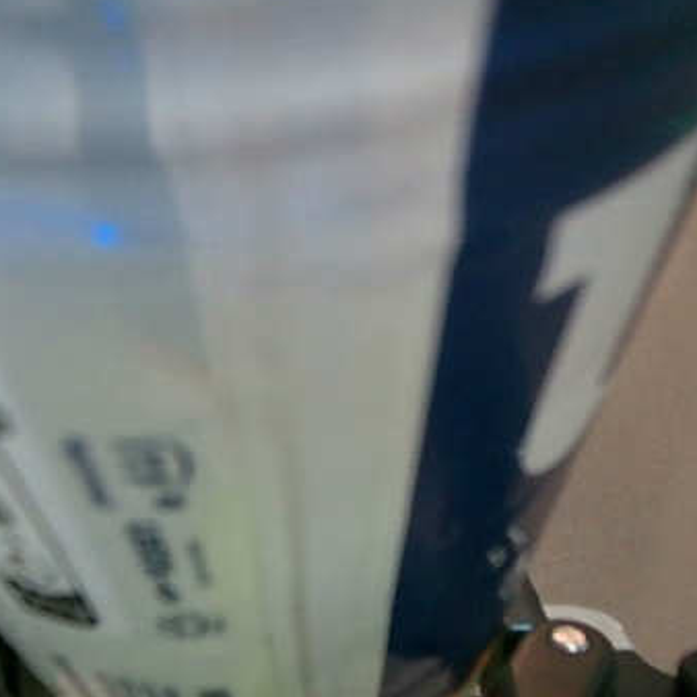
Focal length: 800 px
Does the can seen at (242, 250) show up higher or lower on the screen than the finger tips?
Higher.
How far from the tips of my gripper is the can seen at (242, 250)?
127 millimetres.
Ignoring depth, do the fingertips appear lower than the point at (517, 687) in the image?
No.
